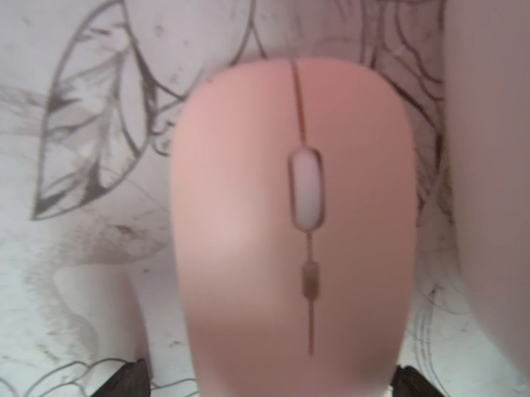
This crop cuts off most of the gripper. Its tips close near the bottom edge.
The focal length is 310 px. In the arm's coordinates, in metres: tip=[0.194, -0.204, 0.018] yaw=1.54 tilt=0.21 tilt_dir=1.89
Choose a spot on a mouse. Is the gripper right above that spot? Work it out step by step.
Mouse: pixel (292, 170)
Going straight down, the gripper lands at: (265, 352)
Gap right in the picture ≈ 0.004 m
Gap up in the picture ≈ 0.064 m
Picture right, in the arm's axes = (cos(yaw), sin(yaw)) = (cos(1.54), sin(1.54)) = (0.031, 1.000)
Picture up, in the arm's axes = (-sin(yaw), cos(yaw)) = (-1.000, 0.031)
Move = gap right · picture right + gap up · picture up = 0.004 · (0.031, 1.000) + 0.064 · (-1.000, 0.031) = (-0.064, 0.006) m
Goal = tip + move = (0.194, -0.204) + (-0.064, 0.006) = (0.130, -0.198) m
Distance to move = √((-0.064)² + 0.006²) = 0.064 m
Lined up (within 0.02 m)? 0.064 ≥ 0.02, so no
